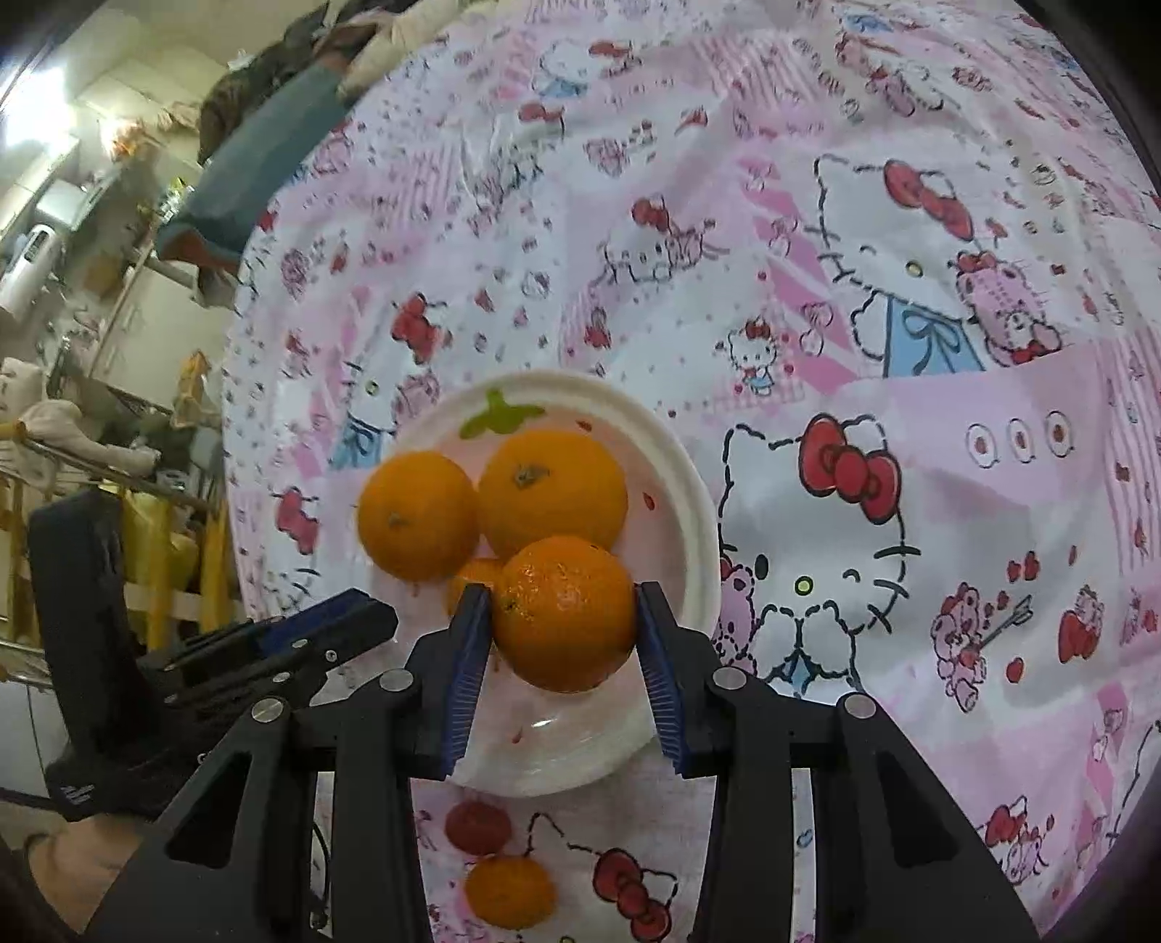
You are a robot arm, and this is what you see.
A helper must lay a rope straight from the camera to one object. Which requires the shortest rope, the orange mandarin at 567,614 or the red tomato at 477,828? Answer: The orange mandarin.
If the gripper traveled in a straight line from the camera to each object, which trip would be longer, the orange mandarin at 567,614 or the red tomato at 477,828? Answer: The red tomato.
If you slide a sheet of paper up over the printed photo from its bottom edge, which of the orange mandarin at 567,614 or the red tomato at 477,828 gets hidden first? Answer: The red tomato.
